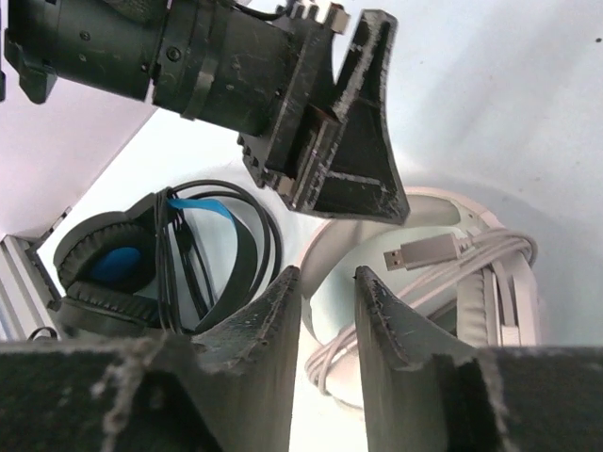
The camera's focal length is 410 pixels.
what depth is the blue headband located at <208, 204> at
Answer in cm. Depth: 42.5 cm.
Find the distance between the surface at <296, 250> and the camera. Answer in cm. 40.7 cm or so.
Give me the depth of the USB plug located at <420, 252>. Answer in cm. It's 25.1 cm away.
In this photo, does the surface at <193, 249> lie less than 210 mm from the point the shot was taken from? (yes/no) No.
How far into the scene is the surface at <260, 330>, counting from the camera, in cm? The depth is 8.8 cm.
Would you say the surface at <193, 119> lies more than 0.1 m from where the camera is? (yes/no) Yes.
